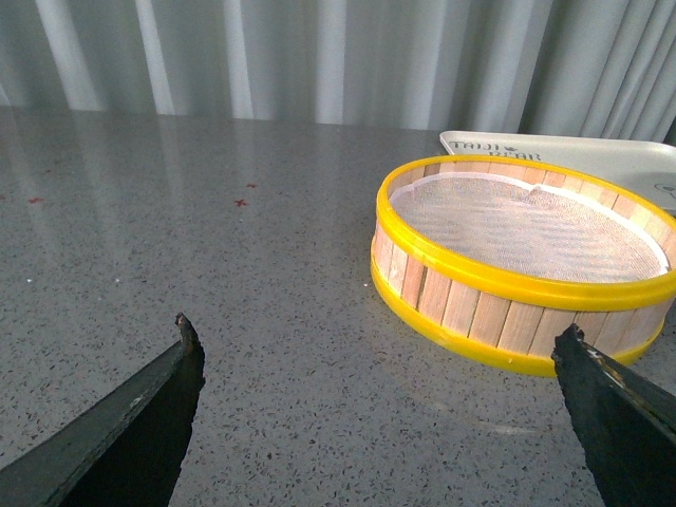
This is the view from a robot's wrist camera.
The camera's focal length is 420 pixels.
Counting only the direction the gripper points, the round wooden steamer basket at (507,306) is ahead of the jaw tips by twelve centimetres.
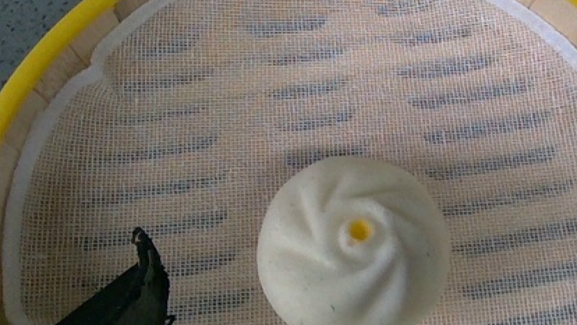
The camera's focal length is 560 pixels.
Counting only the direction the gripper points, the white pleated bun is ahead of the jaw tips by four centimetres.
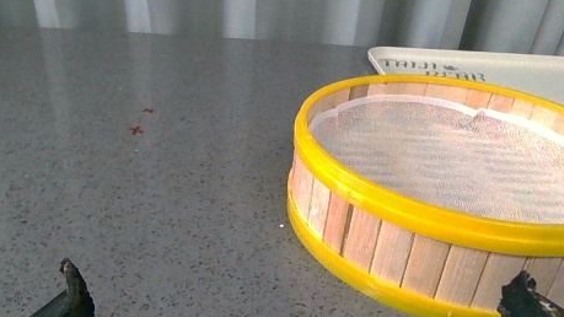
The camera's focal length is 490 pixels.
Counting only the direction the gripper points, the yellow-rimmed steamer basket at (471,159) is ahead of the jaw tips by twenty-five centimetres.
